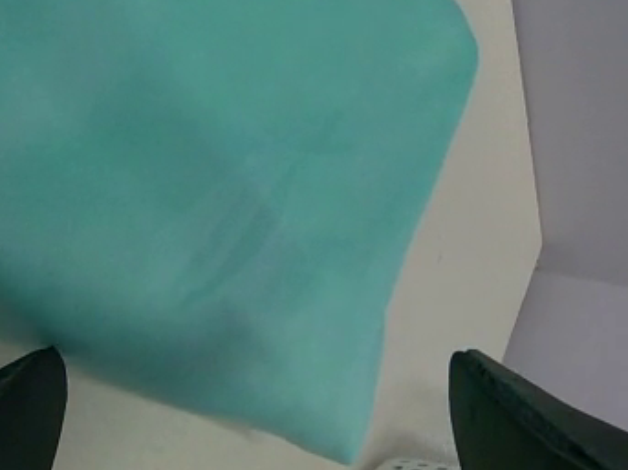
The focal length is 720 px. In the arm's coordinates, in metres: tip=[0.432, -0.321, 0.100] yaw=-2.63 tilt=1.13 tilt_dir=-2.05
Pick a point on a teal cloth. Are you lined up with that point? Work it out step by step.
Teal cloth: at (141, 141)
Where the gripper would land if it went straight down: (144, 327)
Gap right in the image: about 0.009 m
Gap up in the image: about 0.041 m
Image right, in the arm's axes = (cos(yaw), sin(yaw)) = (cos(-2.63), sin(-2.63)) = (-0.872, -0.490)
Image up, in the arm's axes = (-sin(yaw), cos(yaw)) = (0.490, -0.872)
Move = gap right * image right + gap up * image up = 0.009 * (-0.872, -0.490) + 0.041 * (0.490, -0.872) = (0.012, -0.040) m
New position = tip + move = (0.432, -0.321) + (0.012, -0.040) = (0.444, -0.361) m
Distance to move = sqrt(0.012^2 + (-0.040)^2) = 0.042 m
Lined up (within 0.02 m)? 0.042 >= 0.02, so no
